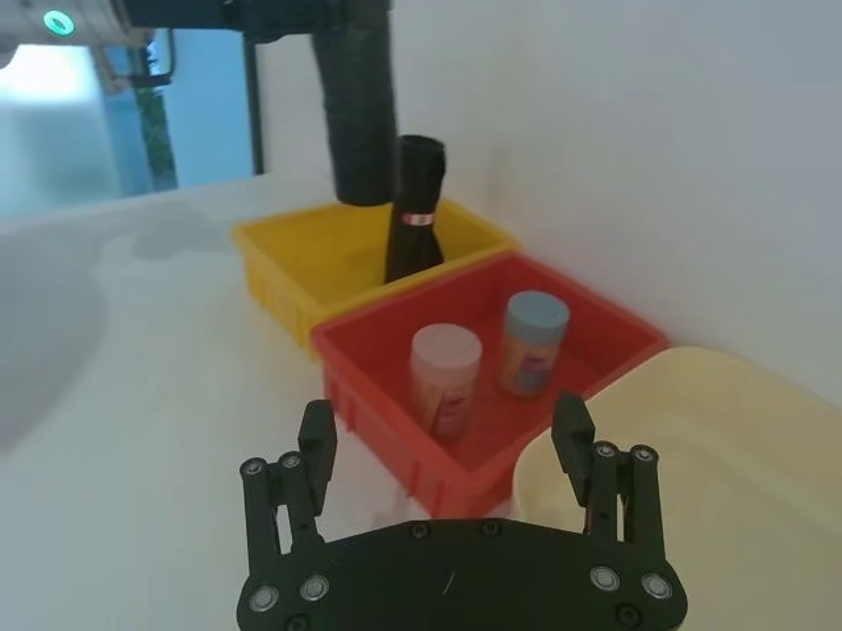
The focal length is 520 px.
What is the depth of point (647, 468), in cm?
14.4
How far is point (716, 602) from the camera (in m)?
0.315
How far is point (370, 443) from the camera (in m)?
0.378
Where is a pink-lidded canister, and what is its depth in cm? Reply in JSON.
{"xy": [445, 349], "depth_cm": 36.1}
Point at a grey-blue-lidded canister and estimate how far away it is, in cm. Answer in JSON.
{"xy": [536, 314], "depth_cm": 40.6}
